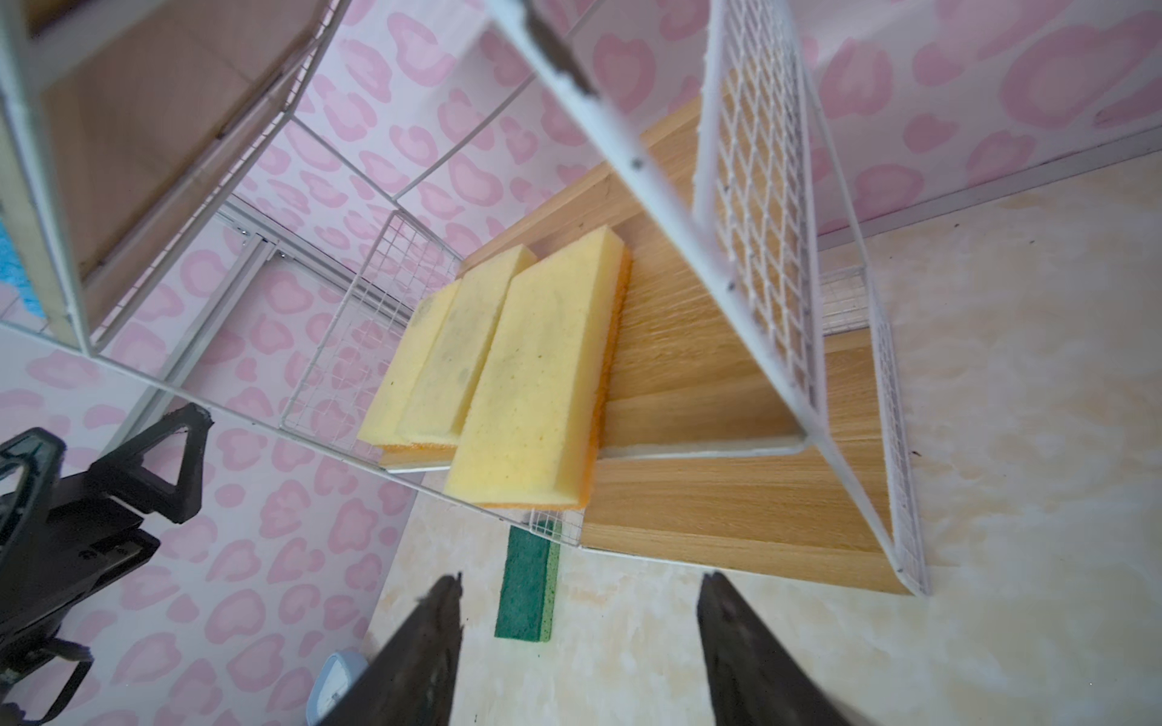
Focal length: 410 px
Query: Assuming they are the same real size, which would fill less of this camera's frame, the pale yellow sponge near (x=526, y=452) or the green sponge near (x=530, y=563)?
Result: the green sponge
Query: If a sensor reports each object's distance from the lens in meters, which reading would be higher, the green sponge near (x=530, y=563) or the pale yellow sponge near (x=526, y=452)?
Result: the green sponge
